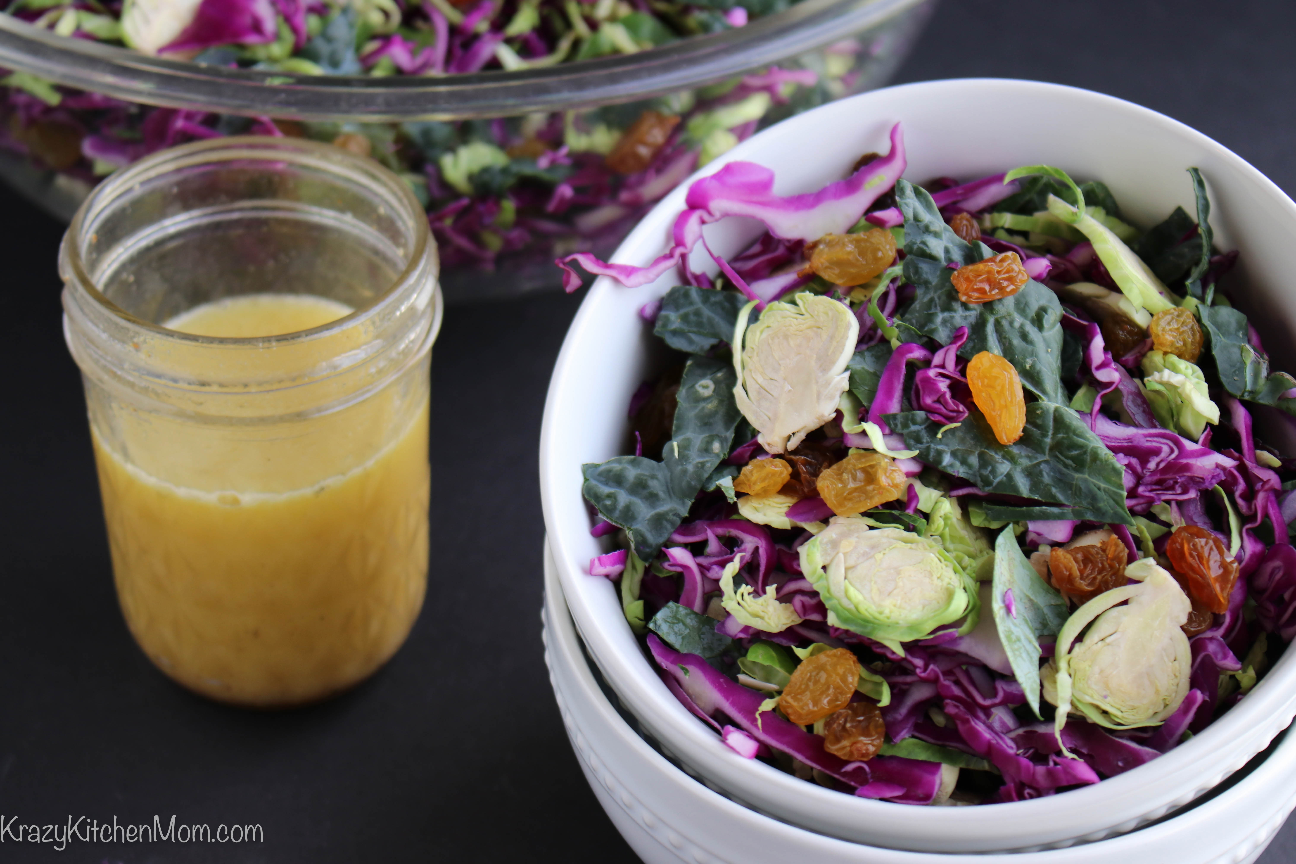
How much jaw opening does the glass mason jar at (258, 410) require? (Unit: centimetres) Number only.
7.2
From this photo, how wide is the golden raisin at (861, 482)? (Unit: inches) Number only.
0.4
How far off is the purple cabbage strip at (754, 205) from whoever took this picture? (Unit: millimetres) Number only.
371
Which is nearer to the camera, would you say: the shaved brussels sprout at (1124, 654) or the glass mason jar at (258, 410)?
shaved brussels sprout
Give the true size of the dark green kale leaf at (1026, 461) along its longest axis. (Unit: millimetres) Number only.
44
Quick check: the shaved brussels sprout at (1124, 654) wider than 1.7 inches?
no
